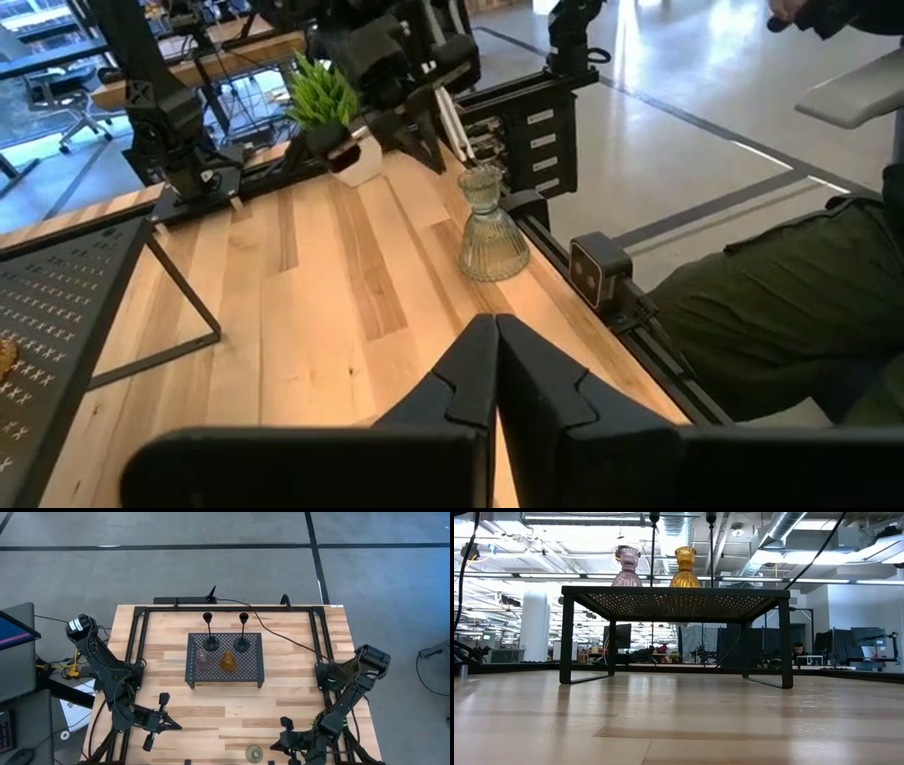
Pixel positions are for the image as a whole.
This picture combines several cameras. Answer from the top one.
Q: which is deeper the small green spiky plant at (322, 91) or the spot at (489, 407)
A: small green spiky plant at (322, 91)
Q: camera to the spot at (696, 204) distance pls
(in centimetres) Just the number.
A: 209.6
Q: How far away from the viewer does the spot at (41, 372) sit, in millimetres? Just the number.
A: 239
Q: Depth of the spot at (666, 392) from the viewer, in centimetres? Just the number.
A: 32.9
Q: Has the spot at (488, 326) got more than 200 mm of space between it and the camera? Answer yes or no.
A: no
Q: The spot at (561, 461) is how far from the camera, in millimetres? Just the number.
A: 60
